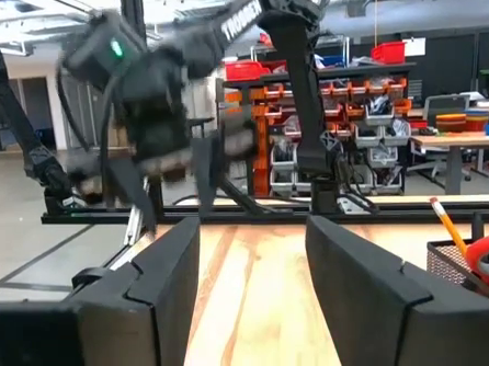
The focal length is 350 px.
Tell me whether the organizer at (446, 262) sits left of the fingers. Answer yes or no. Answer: no
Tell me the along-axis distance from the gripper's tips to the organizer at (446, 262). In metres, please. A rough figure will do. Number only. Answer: 0.17
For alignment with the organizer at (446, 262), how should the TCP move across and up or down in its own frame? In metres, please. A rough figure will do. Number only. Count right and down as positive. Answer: (0.20, 0.13)
